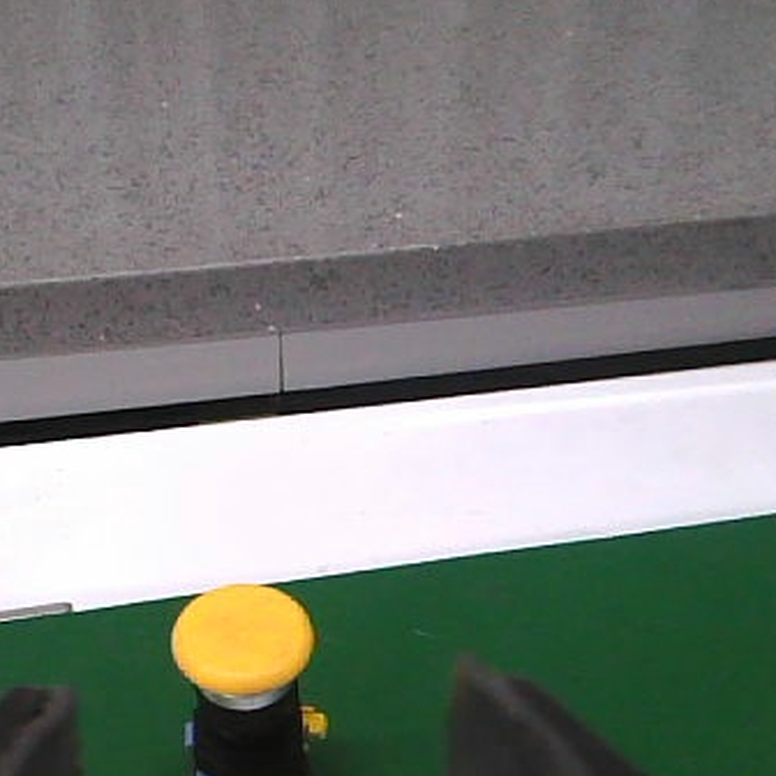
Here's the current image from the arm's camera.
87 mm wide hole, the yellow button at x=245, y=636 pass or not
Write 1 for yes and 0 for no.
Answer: 1
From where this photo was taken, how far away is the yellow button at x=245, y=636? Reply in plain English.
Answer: About 301 mm from the camera.
